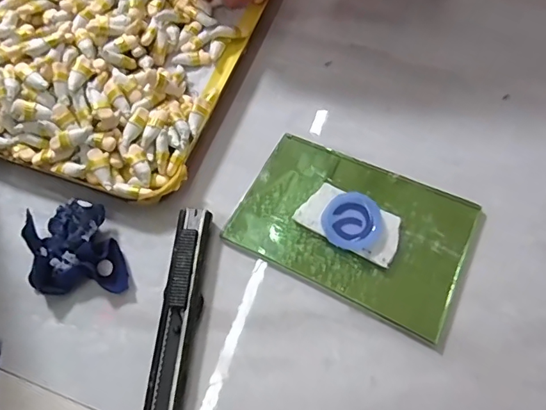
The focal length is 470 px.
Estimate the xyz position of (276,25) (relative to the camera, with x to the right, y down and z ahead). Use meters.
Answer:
(0.002, -0.104, 0.273)

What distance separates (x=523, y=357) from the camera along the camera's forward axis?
0.201 m

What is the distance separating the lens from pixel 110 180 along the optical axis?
0.228 meters

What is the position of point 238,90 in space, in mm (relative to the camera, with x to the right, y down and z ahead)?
(-19, -63, 259)

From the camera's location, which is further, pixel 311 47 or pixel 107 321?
pixel 311 47

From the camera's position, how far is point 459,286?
21.0cm

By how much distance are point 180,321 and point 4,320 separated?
0.271 feet

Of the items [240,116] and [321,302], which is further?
[240,116]

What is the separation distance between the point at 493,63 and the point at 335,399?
195 mm

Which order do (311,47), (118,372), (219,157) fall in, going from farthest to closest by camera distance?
(311,47) > (219,157) > (118,372)

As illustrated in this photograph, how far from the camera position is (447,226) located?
0.720 ft

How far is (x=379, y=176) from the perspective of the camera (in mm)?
231

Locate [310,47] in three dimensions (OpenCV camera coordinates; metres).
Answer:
(0.021, -0.089, 0.267)

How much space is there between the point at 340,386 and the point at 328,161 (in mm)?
104

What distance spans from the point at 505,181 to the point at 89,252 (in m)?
0.199

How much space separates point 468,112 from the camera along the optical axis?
0.811 ft

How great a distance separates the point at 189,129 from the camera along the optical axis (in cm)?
23.1

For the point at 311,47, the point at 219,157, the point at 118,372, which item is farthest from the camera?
the point at 311,47

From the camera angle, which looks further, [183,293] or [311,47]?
[311,47]

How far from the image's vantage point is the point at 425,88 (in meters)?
0.254

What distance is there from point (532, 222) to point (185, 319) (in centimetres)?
16.6

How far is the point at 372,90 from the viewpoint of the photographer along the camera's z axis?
0.838 feet

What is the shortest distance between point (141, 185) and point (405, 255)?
12.9cm
